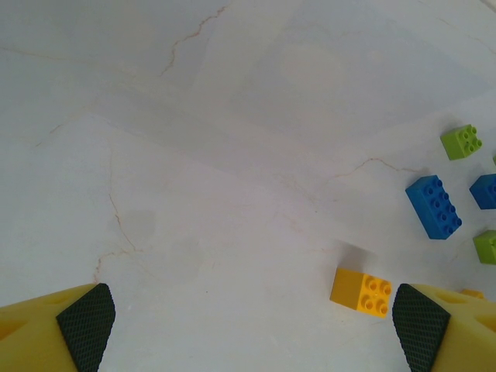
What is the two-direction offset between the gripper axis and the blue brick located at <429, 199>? 18.7 centimeters to the right / 7.9 centimeters down
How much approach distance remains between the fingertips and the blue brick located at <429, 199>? 21.2 centimeters
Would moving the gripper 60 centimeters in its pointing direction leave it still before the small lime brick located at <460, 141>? no
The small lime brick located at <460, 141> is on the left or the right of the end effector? right
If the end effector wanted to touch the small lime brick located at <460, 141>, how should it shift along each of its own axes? 23.9 centimeters to the right / 3.2 centimeters down / 26.5 centimeters forward
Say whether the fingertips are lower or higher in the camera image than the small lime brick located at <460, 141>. lower
